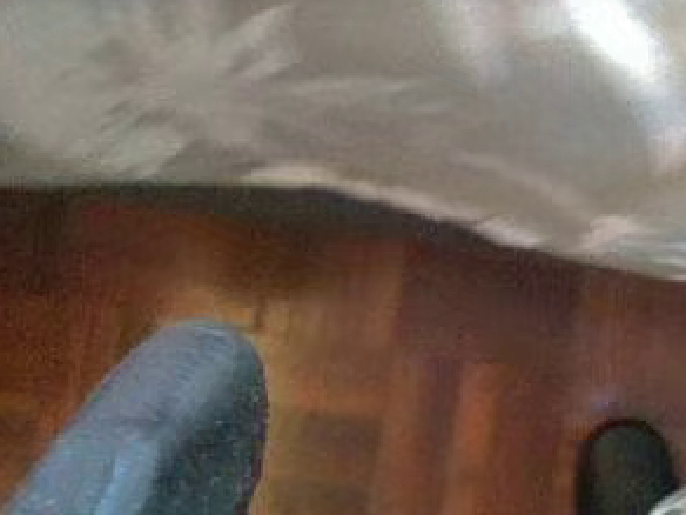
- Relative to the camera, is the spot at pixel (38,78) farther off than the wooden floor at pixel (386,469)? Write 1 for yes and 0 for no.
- 0
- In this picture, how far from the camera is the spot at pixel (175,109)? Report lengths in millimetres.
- About 353 millimetres.
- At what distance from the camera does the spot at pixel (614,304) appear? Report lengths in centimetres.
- Roughly 67.0 centimetres from the viewpoint.
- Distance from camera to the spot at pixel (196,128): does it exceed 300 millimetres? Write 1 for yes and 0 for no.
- 1
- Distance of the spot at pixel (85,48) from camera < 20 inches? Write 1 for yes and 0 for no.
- 1
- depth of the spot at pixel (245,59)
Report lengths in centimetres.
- The spot at pixel (245,59) sits about 31.2 centimetres away.
